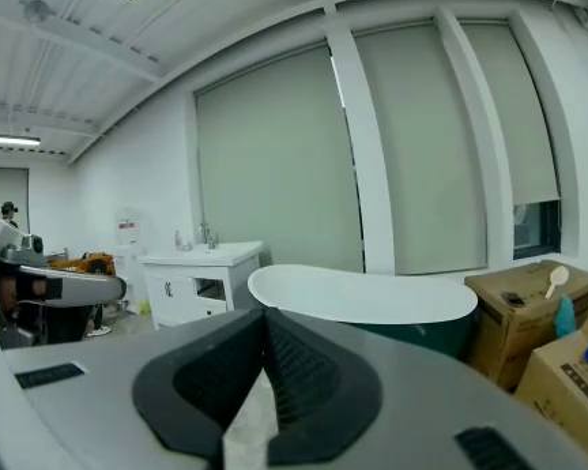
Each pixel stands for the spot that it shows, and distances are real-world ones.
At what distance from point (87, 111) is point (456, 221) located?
4.661 meters

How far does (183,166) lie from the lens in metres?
1.899

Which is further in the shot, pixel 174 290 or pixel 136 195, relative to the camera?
pixel 136 195

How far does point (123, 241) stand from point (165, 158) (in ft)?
3.778

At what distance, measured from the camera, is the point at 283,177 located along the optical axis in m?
1.756

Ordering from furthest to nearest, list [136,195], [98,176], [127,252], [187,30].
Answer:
[98,176] → [136,195] → [127,252] → [187,30]

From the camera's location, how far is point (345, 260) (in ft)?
5.585

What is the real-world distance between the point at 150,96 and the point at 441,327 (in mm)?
3571

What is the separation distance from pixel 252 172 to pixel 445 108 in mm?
1756

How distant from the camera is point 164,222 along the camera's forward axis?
2080 millimetres

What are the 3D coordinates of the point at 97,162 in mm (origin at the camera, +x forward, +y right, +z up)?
(2510, -3424, 1186)

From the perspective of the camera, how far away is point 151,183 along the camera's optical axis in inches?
81.91

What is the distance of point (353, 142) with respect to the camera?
140.7 centimetres

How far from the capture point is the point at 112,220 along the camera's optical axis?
245.5 centimetres

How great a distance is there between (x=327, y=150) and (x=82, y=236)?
4.806m

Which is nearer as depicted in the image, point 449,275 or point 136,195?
point 449,275

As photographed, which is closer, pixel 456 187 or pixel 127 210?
pixel 456 187

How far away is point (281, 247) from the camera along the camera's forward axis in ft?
6.068

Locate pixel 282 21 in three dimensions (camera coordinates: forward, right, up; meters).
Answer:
(1.334, -0.051, 1.986)

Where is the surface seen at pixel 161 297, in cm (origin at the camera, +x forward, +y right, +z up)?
(154.7, -112.7, -57.1)

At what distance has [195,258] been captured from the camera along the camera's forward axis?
137.2cm

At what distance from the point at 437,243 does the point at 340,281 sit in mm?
820

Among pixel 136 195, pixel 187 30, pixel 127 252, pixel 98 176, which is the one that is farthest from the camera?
pixel 98 176
